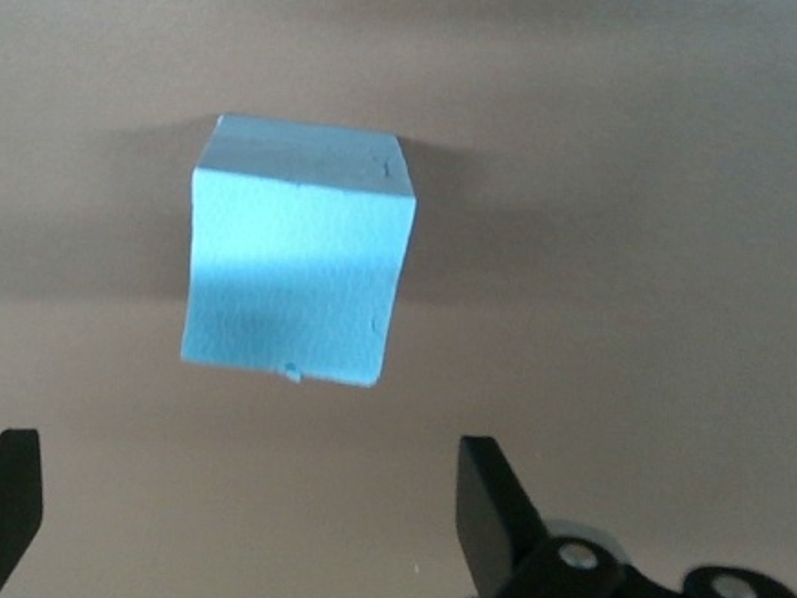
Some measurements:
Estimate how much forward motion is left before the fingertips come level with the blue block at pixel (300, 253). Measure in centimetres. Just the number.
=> 2.4
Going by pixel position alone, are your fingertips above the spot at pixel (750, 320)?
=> no
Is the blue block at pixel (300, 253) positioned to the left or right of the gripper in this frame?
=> right
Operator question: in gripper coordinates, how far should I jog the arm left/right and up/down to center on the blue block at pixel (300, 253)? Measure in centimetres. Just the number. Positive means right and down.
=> [1.2, -4.9]
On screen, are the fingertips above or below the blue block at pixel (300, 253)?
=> below
